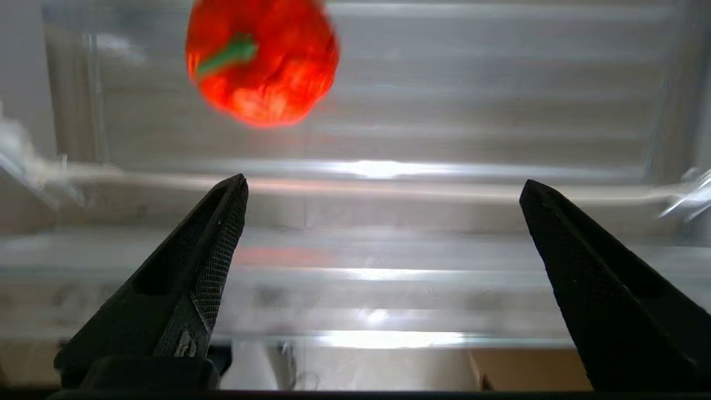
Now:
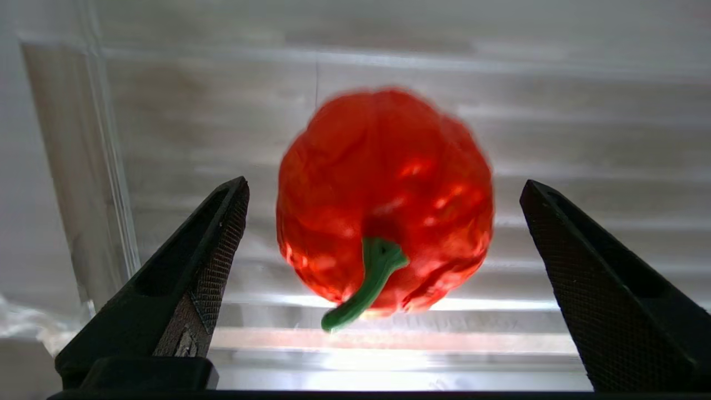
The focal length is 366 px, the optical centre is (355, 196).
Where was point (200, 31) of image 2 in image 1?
out of view
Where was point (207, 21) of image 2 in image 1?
out of view
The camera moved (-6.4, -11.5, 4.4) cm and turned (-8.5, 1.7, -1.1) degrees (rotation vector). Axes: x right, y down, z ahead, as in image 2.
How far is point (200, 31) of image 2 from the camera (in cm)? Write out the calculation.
Same point in image 1: out of view, so can't triangulate
Estimated depth ≈ 16.3 cm
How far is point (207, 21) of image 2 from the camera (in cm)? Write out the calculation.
Same point in image 1: out of view, so can't triangulate
Estimated depth ≈ 16.1 cm
